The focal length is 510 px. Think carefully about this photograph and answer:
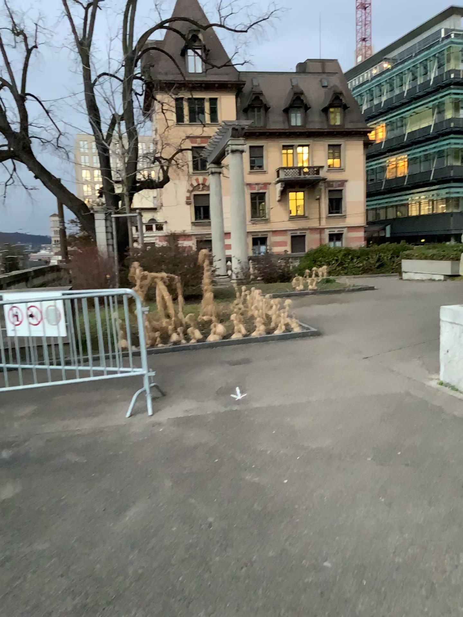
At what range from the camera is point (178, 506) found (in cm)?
292

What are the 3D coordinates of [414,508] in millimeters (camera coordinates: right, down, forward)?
(972, 1092, 2703)

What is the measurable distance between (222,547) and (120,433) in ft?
6.05

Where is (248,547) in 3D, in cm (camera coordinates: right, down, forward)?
(9, 119, 248)

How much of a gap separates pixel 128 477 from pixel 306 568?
1468 mm

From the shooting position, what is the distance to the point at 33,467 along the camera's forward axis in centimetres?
363

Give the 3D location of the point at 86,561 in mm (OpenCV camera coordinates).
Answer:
(-692, 1253, 2469)

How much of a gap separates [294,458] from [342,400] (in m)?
1.24

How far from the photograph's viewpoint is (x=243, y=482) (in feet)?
10.3

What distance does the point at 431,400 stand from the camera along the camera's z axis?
4.35m

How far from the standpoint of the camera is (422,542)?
241cm

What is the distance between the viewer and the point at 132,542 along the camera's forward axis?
2604 mm

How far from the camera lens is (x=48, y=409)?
191 inches

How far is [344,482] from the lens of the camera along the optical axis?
3.03 metres

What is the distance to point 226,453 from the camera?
360 cm
